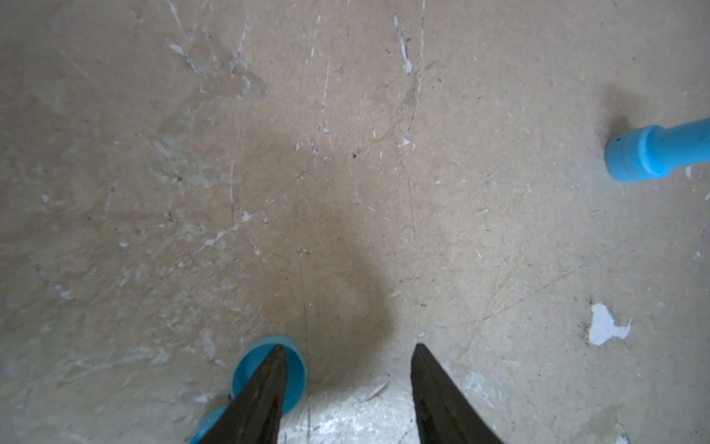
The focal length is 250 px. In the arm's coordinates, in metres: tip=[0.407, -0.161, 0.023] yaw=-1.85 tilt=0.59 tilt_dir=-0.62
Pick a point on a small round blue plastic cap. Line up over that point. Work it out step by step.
Small round blue plastic cap: at (260, 349)
Going straight down, the gripper lands at: (347, 348)
Offset right in the image ≈ -0.034 m
Offset up in the image ≈ 0.004 m
Image right, in the arm's axes = (cos(yaw), sin(yaw)) = (cos(-1.85), sin(-1.85)) = (-0.276, -0.961)
Image up, in the arm's axes = (-sin(yaw), cos(yaw)) = (0.961, -0.276)
Move = offset right × image right + offset up × image up = -0.034 × (-0.276, -0.961) + 0.004 × (0.961, -0.276) = (0.013, 0.032) m
Target = tip + move = (0.407, -0.161) + (0.013, 0.032) = (0.420, -0.129) m
Length of the move = √(0.013² + 0.032²) = 0.035 m
Lined up already (within 0.02 m)? 0.035 ≥ 0.02, so no
